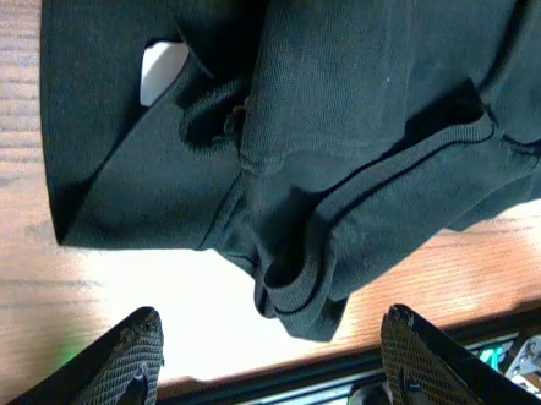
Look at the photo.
Which is the closer one to the gripper tips, the dark fabric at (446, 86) or the small white tag? small white tag
